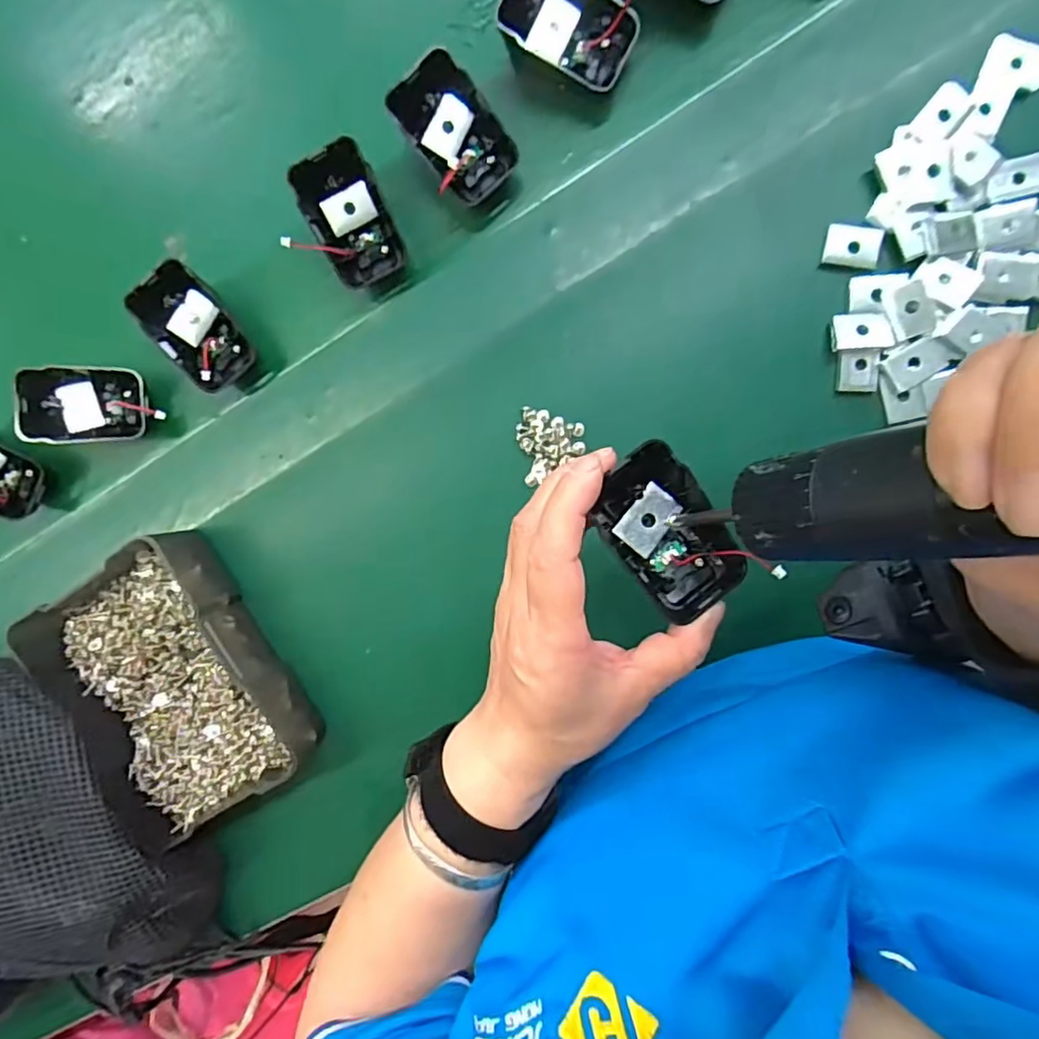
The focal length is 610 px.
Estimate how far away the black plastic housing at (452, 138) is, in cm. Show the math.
Edge pixels: (412, 70), (495, 196)
Physical size ≈ 8.3 cm
Size in pixels = sqrt((495 - 412)^2 + (196 - 70)^2) = 151 px
Distance from the camera = focal length * physical size / size in pixels = 610 * 8.3 / 151 = 33.5 cm
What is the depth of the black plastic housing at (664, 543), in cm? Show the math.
Edge pixels: (617, 467), (724, 599)
Physical size ≈ 7.1 cm
Size in pixels = sqrt((724 - 617)^2 + (599 - 467)^2) = 170 px
Distance from the camera = focal length * physical size / size in pixels = 610 * 7.1 / 170 = 25.5 cm
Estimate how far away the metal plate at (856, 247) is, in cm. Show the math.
Edge pixels: (824, 242), (881, 250)
Physical size ≈ 3.0 cm
Size in pixels = sqrt((881 - 824)^2 + (250 - 242)^2) = 58 px
Distance from the camera = focal length * physical size / size in pixels = 610 * 3.0 / 58 = 31.6 cm
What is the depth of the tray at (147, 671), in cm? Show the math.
Edge pixels: (107, 558), (263, 796)
Physical size ≈ 17.4 cm
Size in pixels = sqrt((263 - 107)^2 + (796 - 558)^2) = 285 px
Distance from the camera = focal length * physical size / size in pixels = 610 * 17.4 / 285 = 37.2 cm
